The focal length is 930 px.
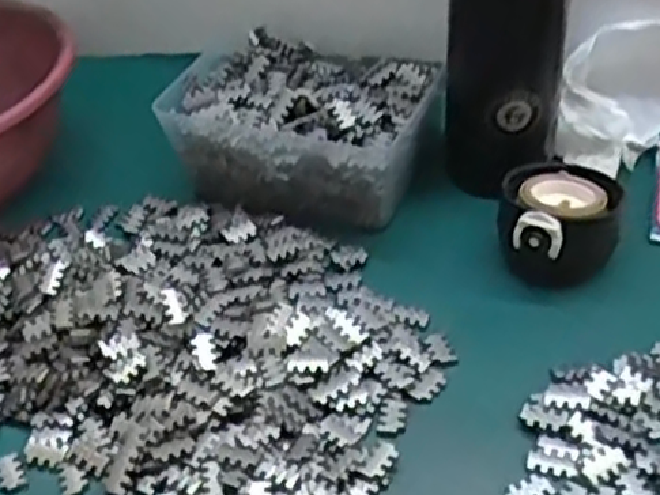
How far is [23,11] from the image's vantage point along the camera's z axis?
2.073ft

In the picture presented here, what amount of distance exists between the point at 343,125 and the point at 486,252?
0.360ft

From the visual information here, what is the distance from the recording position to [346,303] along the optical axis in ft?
1.609

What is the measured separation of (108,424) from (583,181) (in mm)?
276

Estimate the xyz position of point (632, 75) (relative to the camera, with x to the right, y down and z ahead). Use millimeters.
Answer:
(181, -103, 564)

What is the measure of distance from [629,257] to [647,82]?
0.411 ft

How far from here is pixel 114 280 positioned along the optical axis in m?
0.491

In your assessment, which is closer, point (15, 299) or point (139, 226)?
point (15, 299)

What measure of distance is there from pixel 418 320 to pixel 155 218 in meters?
0.180

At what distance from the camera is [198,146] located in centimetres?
55.4

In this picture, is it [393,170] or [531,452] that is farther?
[393,170]

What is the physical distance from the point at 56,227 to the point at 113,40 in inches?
7.98

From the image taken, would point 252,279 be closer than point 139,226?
Yes

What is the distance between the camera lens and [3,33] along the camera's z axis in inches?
24.99

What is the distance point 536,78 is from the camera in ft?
1.740

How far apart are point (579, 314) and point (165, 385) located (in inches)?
8.38

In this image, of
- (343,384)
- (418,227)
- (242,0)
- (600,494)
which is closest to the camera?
(600,494)

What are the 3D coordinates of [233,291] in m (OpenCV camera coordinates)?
(-0.051, 0.024, 0.494)

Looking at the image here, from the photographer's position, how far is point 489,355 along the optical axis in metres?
0.461

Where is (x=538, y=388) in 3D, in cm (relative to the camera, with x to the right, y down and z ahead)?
(9.7, 6.6, 43.8)

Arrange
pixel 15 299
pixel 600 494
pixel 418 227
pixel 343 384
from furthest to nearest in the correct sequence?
pixel 418 227, pixel 15 299, pixel 343 384, pixel 600 494

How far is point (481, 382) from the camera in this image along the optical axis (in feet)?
1.468

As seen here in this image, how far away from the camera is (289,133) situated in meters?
0.542
